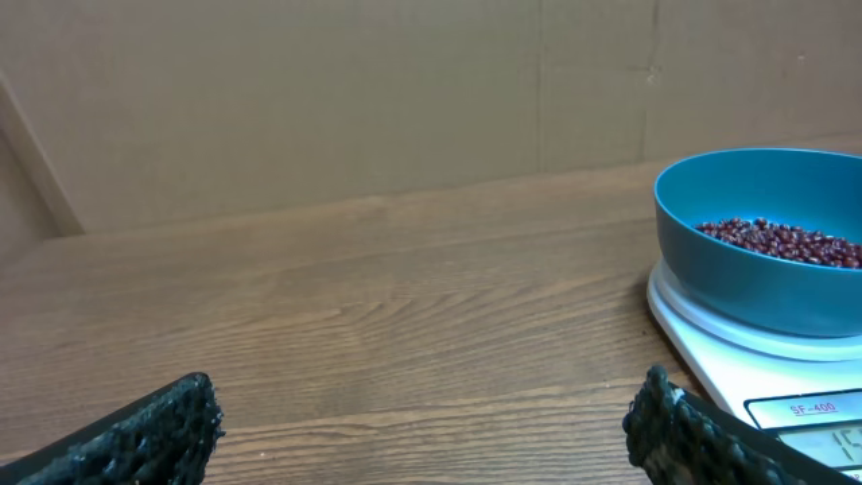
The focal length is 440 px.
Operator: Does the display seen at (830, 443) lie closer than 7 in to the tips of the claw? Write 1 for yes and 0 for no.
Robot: 0
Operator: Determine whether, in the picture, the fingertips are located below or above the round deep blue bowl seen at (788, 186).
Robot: below
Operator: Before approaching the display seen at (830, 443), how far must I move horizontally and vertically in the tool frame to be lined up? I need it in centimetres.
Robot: 20.6 cm to the right, 11.9 cm down
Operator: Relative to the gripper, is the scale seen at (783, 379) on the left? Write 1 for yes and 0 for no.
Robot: 0
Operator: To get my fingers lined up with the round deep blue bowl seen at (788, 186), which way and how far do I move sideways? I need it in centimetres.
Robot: 27.8 cm to the right
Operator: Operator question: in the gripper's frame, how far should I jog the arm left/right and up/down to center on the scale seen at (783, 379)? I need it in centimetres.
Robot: 20.7 cm to the right, 11.2 cm down
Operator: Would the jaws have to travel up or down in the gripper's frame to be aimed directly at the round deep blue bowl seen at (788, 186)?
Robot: down
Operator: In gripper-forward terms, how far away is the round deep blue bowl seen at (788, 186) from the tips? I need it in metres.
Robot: 0.254 m
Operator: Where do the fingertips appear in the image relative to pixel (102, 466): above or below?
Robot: above
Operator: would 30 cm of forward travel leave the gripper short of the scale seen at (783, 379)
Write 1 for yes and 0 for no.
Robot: 0
